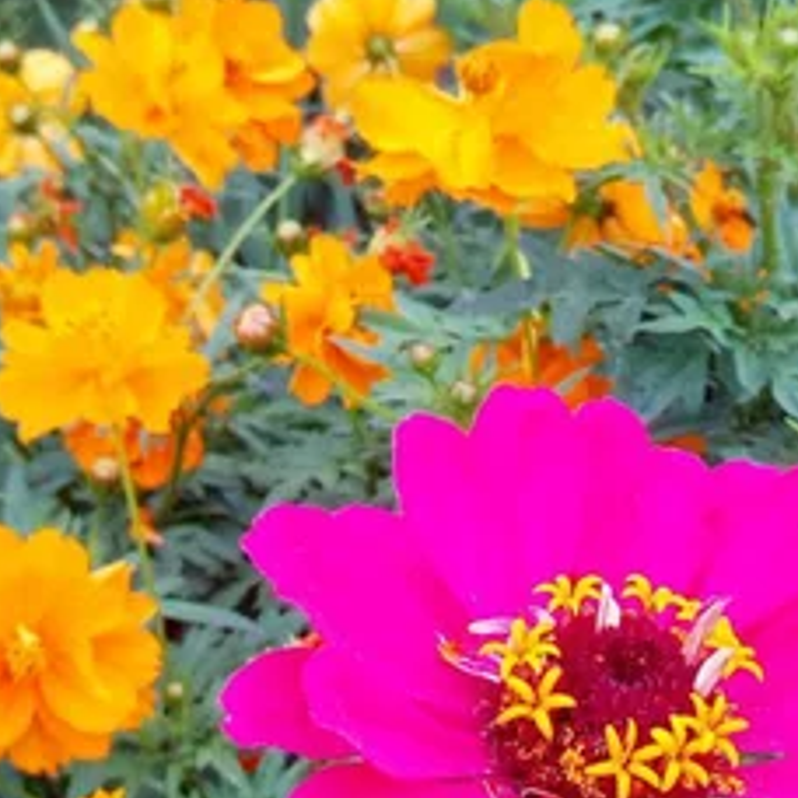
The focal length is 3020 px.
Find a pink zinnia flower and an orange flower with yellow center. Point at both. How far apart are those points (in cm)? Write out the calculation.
Pink zinnia flower: at (603, 722), depth ≈ 32.6 cm
Orange flower with yellow center: at (498, 124), depth ≈ 47.4 cm
Difference across the image ≈ 9.0 cm
Depth difference = 47.4 − 32.6 = 14.8 cm
Straight-line distance = √(difference across the image² + depth difference²) = √(9.0² + 14.8²) = 17.3 cm
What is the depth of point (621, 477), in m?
0.346
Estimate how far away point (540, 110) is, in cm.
47.6
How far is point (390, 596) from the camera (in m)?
0.329
